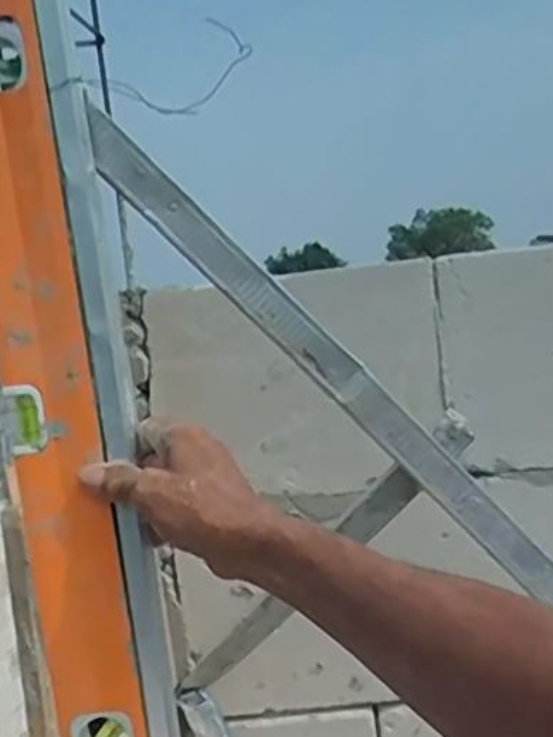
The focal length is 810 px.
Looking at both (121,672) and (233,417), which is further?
(233,417)

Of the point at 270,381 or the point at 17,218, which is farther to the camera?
the point at 270,381

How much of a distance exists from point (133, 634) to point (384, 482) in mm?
223

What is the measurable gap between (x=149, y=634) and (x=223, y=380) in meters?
0.262

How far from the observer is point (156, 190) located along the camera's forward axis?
1.804ft

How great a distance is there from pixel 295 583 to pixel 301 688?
364mm

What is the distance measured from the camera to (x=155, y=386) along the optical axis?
72.9 centimetres

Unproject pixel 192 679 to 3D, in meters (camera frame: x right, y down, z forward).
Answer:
(-0.077, 0.282, 0.709)

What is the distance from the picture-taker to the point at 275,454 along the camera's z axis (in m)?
0.730

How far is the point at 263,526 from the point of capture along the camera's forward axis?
0.441 metres

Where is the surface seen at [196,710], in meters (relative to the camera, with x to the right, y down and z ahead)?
(-0.073, 0.312, 0.711)

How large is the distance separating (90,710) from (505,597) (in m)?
0.295

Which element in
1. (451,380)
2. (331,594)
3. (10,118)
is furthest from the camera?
(451,380)

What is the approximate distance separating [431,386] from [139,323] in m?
0.264

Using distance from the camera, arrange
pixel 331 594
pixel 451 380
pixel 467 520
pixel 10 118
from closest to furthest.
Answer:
pixel 331 594
pixel 10 118
pixel 467 520
pixel 451 380

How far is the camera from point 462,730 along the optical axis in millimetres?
374

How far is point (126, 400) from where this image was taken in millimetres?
520

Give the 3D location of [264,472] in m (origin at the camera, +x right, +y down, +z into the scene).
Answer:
(-0.011, 0.094, 0.725)

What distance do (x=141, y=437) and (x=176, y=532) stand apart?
3.83 inches

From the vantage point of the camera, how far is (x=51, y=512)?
51.5cm

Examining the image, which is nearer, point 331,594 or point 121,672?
point 331,594

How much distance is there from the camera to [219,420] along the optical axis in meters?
0.730

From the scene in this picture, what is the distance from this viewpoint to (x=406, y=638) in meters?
0.389
